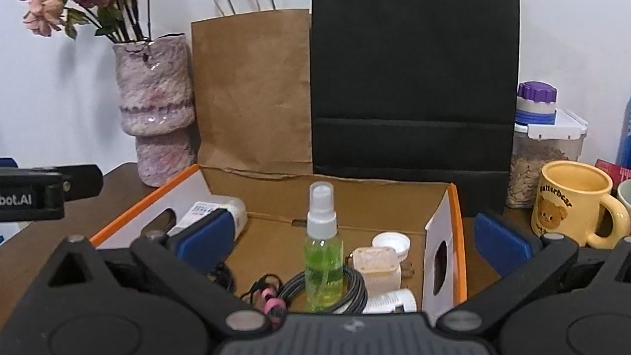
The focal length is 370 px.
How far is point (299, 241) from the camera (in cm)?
41.5
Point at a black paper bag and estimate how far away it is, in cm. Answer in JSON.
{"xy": [415, 80], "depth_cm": 43.1}
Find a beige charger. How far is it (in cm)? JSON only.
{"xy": [377, 267], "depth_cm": 32.0}
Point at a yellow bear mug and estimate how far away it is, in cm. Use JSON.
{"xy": [573, 204], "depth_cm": 35.5}
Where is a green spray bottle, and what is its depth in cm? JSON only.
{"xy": [324, 253], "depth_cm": 27.2}
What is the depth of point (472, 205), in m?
0.46
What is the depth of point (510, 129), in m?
0.42
